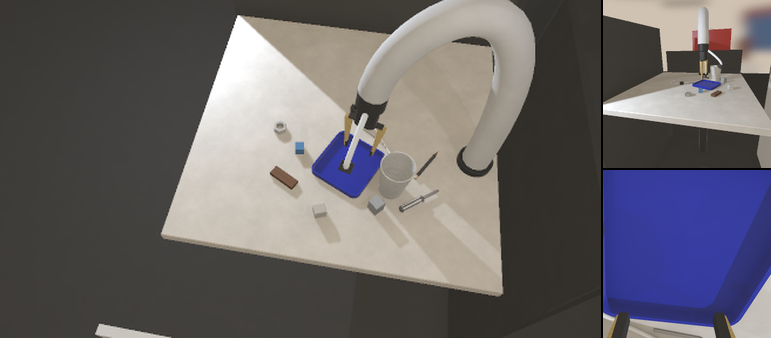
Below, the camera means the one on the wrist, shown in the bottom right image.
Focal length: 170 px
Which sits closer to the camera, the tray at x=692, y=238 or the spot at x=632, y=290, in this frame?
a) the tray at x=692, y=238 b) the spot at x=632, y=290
a
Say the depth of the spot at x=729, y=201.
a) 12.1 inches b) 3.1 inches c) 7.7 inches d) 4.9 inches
d
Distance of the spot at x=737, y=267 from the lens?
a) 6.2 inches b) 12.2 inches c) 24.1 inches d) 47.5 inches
a
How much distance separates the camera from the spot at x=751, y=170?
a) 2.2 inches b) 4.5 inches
b
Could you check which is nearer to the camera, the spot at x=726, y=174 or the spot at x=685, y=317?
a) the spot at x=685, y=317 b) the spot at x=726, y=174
b
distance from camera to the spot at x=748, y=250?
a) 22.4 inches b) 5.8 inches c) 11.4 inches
b
